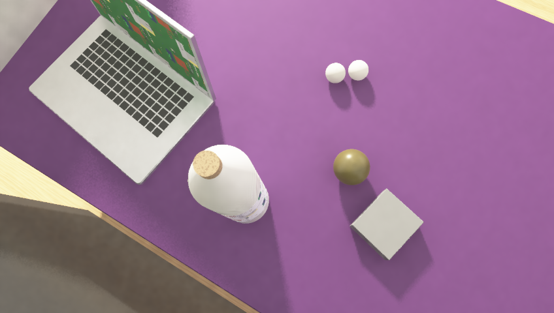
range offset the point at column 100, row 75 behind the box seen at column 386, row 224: 5.3 inches.
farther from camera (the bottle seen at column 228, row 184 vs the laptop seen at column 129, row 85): The laptop.
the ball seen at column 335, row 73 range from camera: 28.4 inches.
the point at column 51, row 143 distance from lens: 30.0 inches.
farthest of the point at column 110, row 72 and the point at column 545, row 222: The point at column 110, row 72.
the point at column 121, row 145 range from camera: 29.1 inches.
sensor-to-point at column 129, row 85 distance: 30.3 inches.
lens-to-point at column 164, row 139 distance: 29.0 inches.
